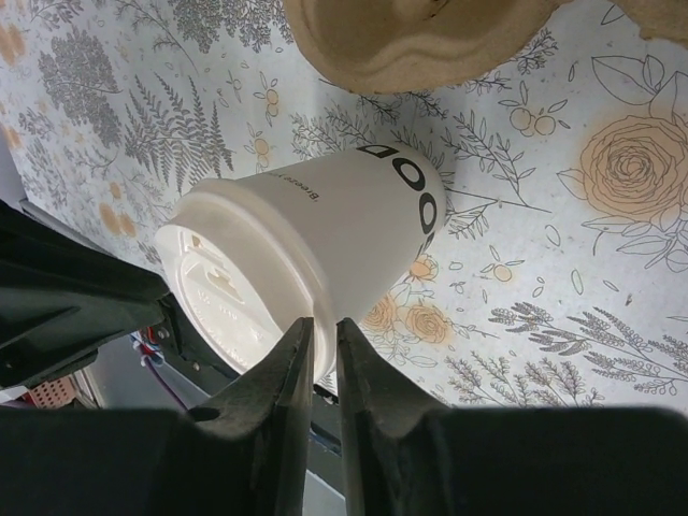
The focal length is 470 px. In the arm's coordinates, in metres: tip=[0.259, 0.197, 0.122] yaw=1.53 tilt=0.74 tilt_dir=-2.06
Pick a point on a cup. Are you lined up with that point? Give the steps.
Cup: at (289, 242)
Where the gripper would land if lowered straight down: (481, 197)
Gap right in the picture ≈ -0.018 m
Gap up in the picture ≈ 0.020 m (measured parallel to the ground, though from here the point appears below the landing spot)
Picture right, in the arm's axes = (cos(yaw), sin(yaw)) = (cos(1.53), sin(1.53)) = (0.041, 0.999)
Picture up, in the arm's axes = (-sin(yaw), cos(yaw)) = (-0.999, 0.041)
Move = gap right · picture right + gap up · picture up = -0.018 · (0.041, 0.999) + 0.020 · (-0.999, 0.041) = (-0.021, -0.017) m
New position = tip + move = (0.259, 0.197) + (-0.021, -0.017) = (0.238, 0.180) m
Distance to move = √((-0.021)² + (-0.017)²) = 0.027 m
Lined up (within 0.02 m)? 0.027 ≥ 0.02, so no
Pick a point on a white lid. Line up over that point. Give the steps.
White lid: at (238, 282)
Where the gripper would land if lowered straight down: (481, 197)
Gap right in the picture ≈ -0.030 m
Gap up in the picture ≈ 0.006 m (measured parallel to the ground, though from here the point appears below the landing spot)
Picture right, in the arm's axes = (cos(yaw), sin(yaw)) = (cos(1.53), sin(1.53)) = (0.041, 0.999)
Picture up, in the arm's axes = (-sin(yaw), cos(yaw)) = (-0.999, 0.041)
Move = gap right · picture right + gap up · picture up = -0.030 · (0.041, 0.999) + 0.006 · (-0.999, 0.041) = (-0.007, -0.030) m
New position = tip + move = (0.259, 0.197) + (-0.007, -0.030) = (0.252, 0.167) m
Distance to move = √((-0.007)² + (-0.030)²) = 0.031 m
Lined up before the move (within 0.02 m)? 0.031 ≥ 0.02, so no
